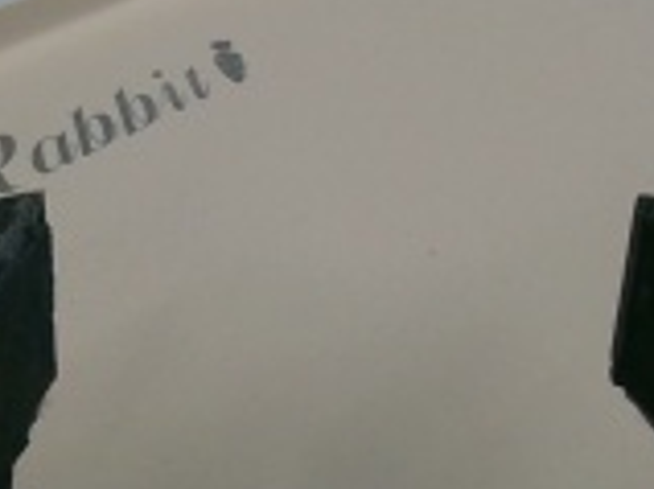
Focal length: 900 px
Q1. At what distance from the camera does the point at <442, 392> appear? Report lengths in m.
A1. 0.195 m

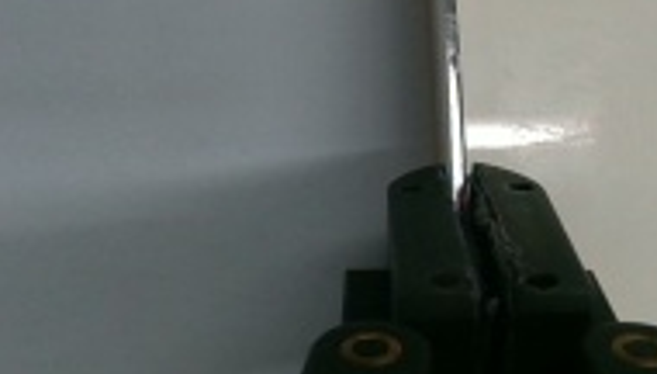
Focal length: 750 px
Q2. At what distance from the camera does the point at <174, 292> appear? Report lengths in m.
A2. 0.111 m

